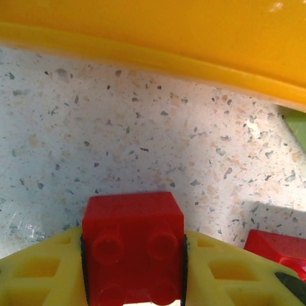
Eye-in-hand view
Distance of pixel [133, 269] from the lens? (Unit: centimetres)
Looks like 7.8 centimetres.
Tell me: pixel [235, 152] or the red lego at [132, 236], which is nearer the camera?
The red lego at [132, 236], it seems.
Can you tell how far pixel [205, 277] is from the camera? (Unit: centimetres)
Approximately 6.4 centimetres.
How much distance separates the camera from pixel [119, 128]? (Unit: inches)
Maybe 3.5 inches.
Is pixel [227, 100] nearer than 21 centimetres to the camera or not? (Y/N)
Y.
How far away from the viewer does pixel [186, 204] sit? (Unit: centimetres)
Maybe 10.0 centimetres.
